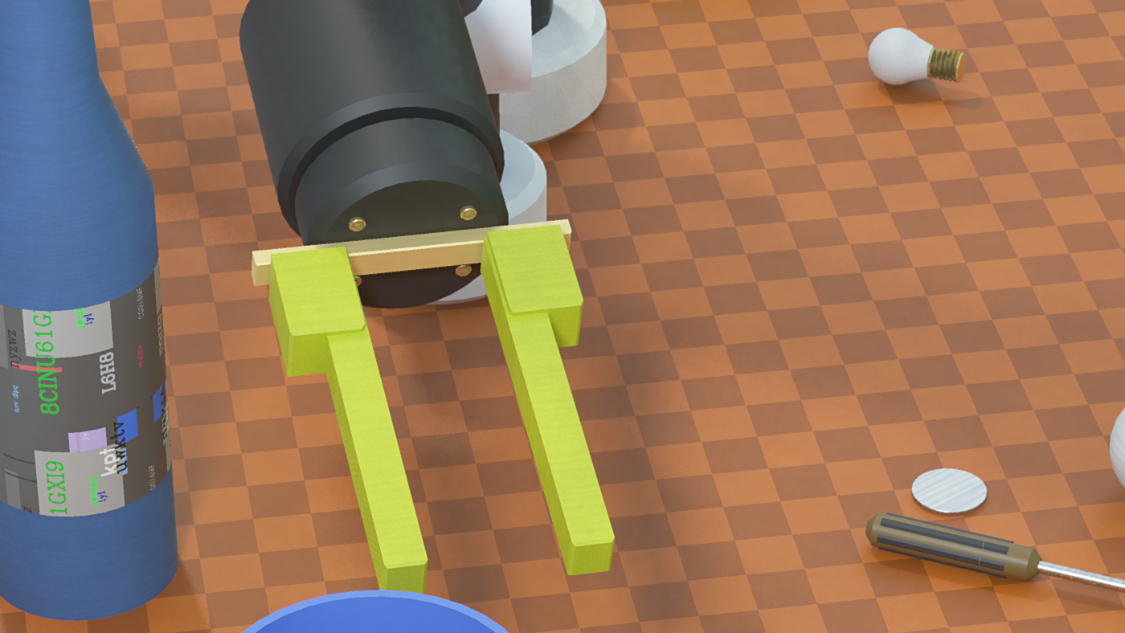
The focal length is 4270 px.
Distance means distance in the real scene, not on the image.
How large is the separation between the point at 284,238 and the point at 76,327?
0.255m

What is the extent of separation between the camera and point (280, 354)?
57.64 inches

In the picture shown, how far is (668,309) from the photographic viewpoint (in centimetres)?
148.7

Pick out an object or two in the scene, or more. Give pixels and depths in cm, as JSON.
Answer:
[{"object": "coin", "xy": [949, 492], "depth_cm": 139.0}]

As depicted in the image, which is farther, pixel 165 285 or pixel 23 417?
pixel 165 285

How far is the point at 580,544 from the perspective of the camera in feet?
3.954

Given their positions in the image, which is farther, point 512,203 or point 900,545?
point 512,203

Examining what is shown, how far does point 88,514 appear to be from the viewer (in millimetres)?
1316

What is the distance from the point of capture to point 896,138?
1585mm

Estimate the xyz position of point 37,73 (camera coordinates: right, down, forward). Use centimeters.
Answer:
(-15.3, -7.1, 124.7)

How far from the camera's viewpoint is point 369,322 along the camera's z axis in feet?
4.859

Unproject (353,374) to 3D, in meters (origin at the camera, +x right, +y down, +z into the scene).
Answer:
(-0.061, 0.017, 1.242)

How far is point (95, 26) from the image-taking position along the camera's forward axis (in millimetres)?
1660

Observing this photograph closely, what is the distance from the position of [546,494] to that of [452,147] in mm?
116

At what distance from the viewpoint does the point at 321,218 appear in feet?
4.191

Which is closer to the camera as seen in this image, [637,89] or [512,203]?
[512,203]

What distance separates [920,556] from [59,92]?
316mm
